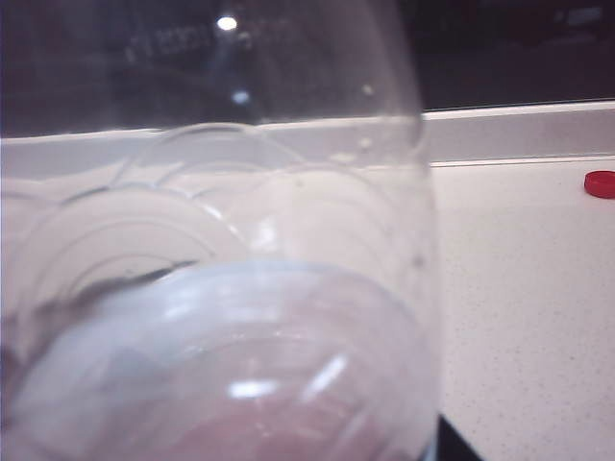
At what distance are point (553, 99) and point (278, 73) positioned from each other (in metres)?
0.292

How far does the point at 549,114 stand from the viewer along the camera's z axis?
1.477 ft

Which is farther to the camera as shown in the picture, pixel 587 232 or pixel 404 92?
pixel 404 92

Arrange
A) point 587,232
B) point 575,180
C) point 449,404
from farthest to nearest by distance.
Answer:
1. point 575,180
2. point 587,232
3. point 449,404

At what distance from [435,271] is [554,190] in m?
0.181

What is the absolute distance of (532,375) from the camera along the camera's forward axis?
223mm

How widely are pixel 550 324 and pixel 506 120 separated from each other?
27.1cm

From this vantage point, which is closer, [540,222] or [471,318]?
[471,318]

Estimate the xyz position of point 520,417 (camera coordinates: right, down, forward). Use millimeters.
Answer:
(96, 87, 202)

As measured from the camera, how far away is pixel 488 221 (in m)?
0.368

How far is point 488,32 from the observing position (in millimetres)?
437

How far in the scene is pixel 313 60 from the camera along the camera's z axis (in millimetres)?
471

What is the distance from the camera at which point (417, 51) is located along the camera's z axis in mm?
453

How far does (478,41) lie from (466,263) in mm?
254

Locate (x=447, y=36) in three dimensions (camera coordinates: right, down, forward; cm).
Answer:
(13.5, -19.5, 44.3)

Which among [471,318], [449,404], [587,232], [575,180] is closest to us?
[449,404]

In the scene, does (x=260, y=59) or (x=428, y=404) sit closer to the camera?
(x=428, y=404)

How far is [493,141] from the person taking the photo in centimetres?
47.0

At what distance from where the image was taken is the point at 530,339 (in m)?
0.245

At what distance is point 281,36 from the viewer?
459 millimetres

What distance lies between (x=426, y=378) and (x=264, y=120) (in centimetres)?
33.6

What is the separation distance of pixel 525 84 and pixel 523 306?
0.944ft

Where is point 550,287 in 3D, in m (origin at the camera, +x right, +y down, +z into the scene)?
(0.153, 0.038, 0.284)
